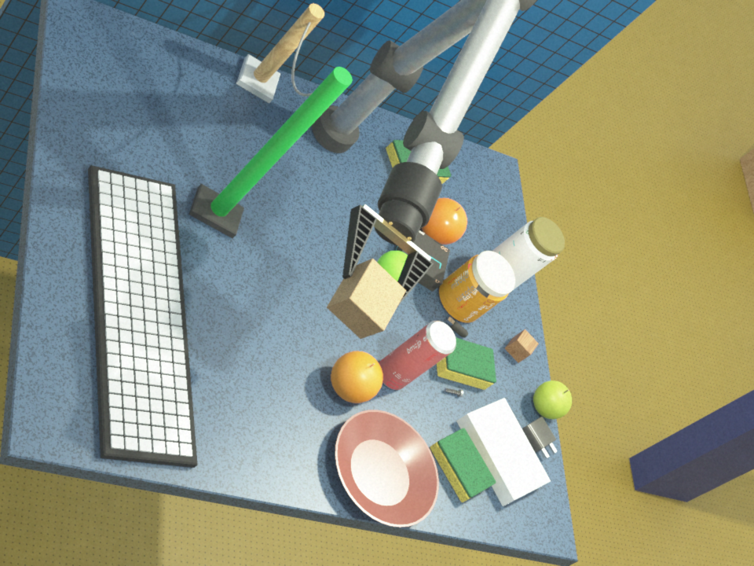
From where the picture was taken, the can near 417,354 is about 1.92 m away.
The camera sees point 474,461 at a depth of 1.98 m.
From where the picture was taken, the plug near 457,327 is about 2.12 m away.
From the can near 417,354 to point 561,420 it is 1.65 m.
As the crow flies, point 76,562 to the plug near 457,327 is 0.93 m.
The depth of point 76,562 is 2.53 m.
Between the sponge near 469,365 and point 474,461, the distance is 0.16 m.
